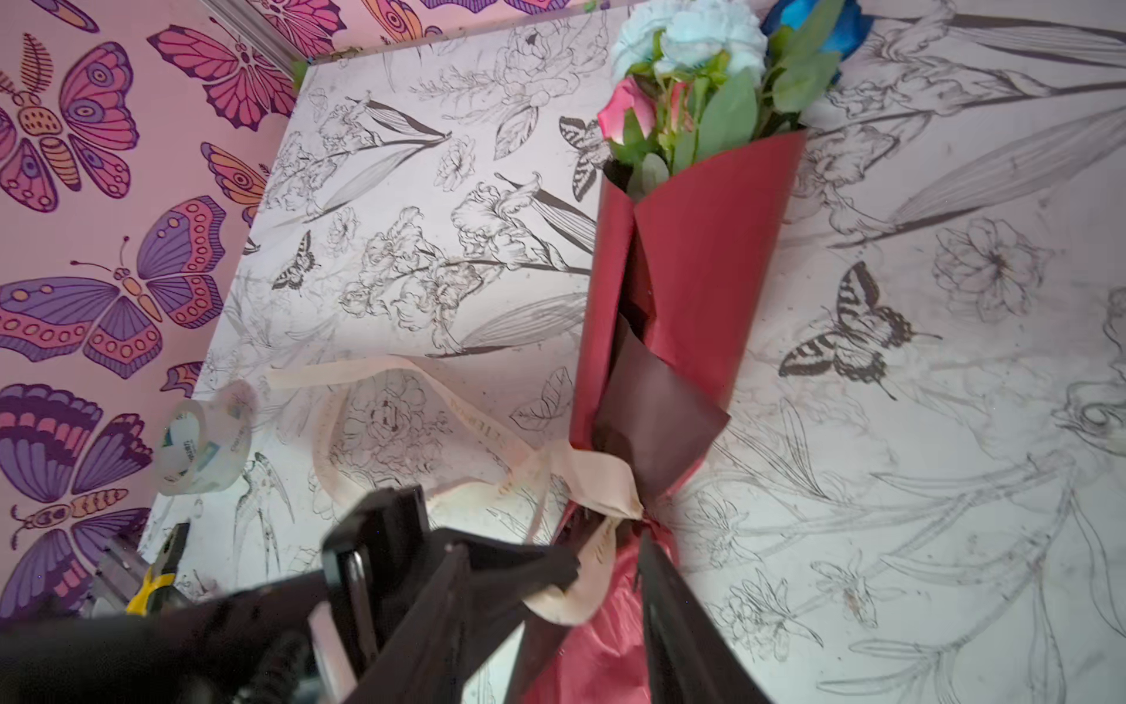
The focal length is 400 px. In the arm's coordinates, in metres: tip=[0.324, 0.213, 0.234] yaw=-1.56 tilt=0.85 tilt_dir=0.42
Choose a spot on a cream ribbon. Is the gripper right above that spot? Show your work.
Cream ribbon: at (596, 475)
Spot straight below the gripper: (672, 501)
Error right in the image ≈ -0.029 m
Error up in the image ≈ 0.018 m
Image right, in the arm's axes = (cos(yaw), sin(yaw)) = (cos(-1.56), sin(-1.56)) = (0.011, -1.000)
Image up, in the arm's axes = (-sin(yaw), cos(yaw)) = (1.000, 0.011)
Move = error right · image right + error up · image up = -0.029 · (0.011, -1.000) + 0.018 · (1.000, 0.011) = (0.018, 0.029) m
Goal = tip + move = (0.324, 0.213) + (0.018, 0.029) = (0.342, 0.242) m
Distance to move = √(0.018² + 0.029²) = 0.034 m
Lined up (within 0.02 m)? 0.034 ≥ 0.02, so no
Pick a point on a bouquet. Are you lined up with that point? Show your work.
Bouquet: at (717, 77)
Spot straight below the gripper: (672, 501)
Error right in the image ≈ 0.064 m
Error up in the image ≈ 0.268 m
Image right, in the arm's axes = (cos(yaw), sin(yaw)) = (cos(-1.56), sin(-1.56)) = (0.011, -1.000)
Image up, in the arm's axes = (-sin(yaw), cos(yaw)) = (1.000, 0.011)
Move = error right · image right + error up · image up = 0.064 · (0.011, -1.000) + 0.268 · (1.000, 0.011) = (0.269, -0.061) m
Goal = tip + move = (0.324, 0.213) + (0.269, -0.061) = (0.593, 0.152) m
Distance to move = √(0.269² + (-0.061)²) = 0.276 m
Lined up (within 0.02 m)? 0.276 ≥ 0.02, so no
